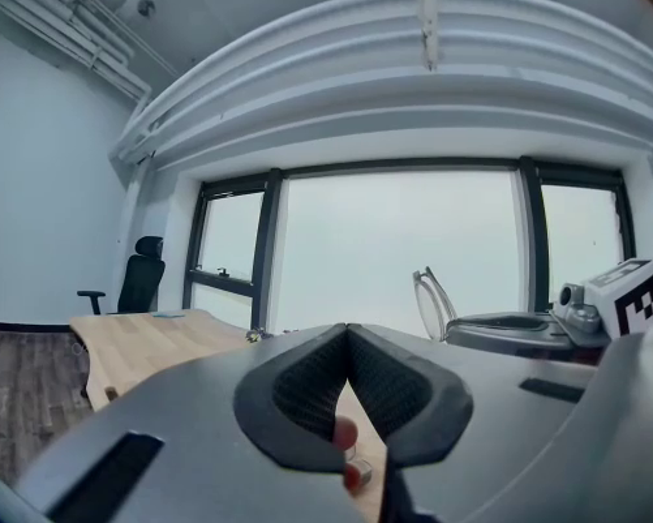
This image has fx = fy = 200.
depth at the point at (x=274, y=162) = 123cm
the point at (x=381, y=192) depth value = 111cm
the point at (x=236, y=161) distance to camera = 122cm
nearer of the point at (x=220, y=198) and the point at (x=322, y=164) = the point at (x=322, y=164)
